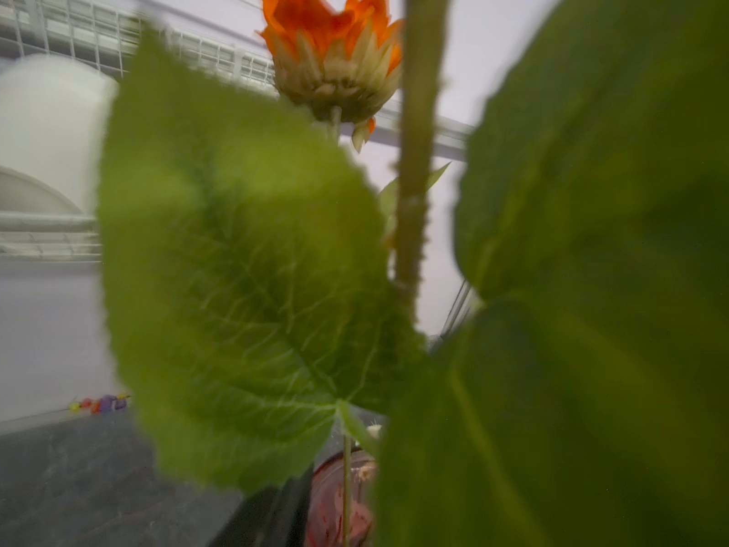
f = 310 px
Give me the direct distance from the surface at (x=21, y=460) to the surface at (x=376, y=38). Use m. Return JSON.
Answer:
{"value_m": 0.492}
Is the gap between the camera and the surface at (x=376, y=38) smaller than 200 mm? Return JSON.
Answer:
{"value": true}
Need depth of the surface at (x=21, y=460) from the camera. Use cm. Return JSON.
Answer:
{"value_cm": 32.3}
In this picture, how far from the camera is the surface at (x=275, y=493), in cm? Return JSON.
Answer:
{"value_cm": 7.7}
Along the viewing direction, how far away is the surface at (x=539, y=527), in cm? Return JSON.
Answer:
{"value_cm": 5.2}
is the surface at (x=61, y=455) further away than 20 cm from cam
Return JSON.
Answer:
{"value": true}
